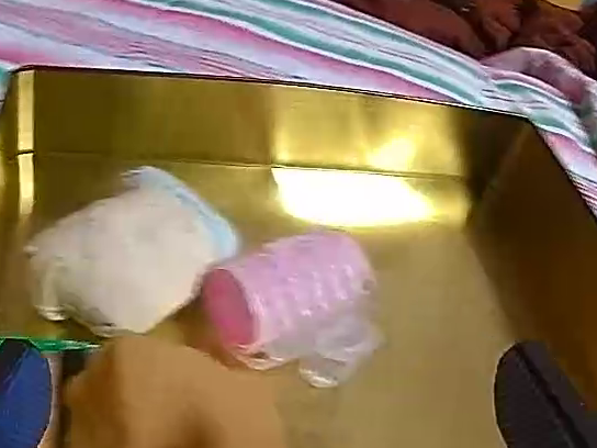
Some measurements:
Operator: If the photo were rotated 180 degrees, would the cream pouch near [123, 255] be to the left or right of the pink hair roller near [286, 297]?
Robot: Right
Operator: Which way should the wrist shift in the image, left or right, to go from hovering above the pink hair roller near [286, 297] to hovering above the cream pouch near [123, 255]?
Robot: Left
